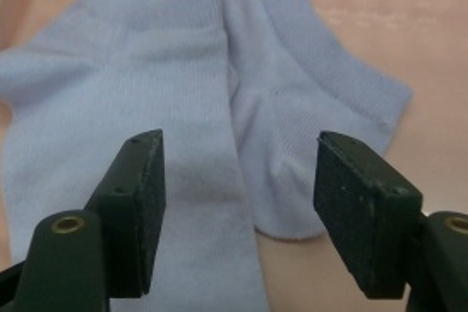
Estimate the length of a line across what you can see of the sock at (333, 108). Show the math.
Actual span ≈ 6.0 cm
Edge pixels: (234, 115), (405, 103)
Apparent span = √((405 - 234)² + (115 - 103)²) = 171 px
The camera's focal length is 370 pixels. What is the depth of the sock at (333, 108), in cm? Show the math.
Depth = focal length × actual span / apparent span = 370 × 6.0 / 171 = 13.0 cm
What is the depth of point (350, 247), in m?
0.080
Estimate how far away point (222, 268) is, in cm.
11.7
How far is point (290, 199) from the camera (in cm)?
12.2
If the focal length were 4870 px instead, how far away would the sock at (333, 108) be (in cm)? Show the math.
Depth = focal length × actual span / apparent span = 4870 × 6.0 / 171 = 170.9 cm
